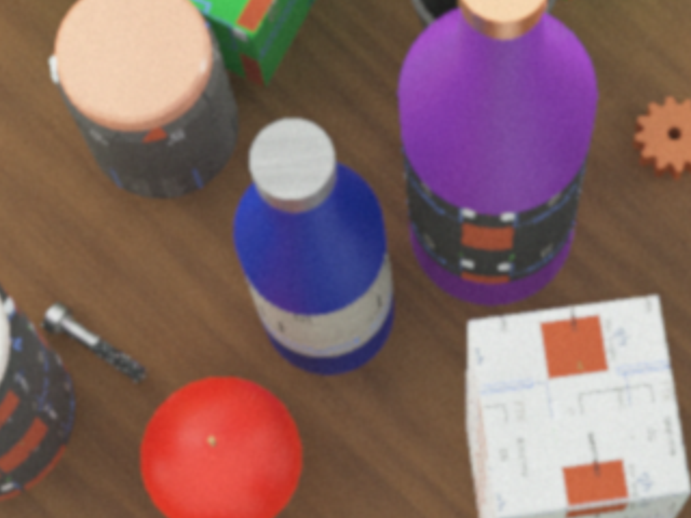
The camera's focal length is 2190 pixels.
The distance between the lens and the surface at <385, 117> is 40.6 in.
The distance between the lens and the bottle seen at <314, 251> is 33.0 in.
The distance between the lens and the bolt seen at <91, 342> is 39.3 in.
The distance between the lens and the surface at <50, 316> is 39.3 in.
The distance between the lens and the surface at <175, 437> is 36.8 in.
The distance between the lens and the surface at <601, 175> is 40.1 in.
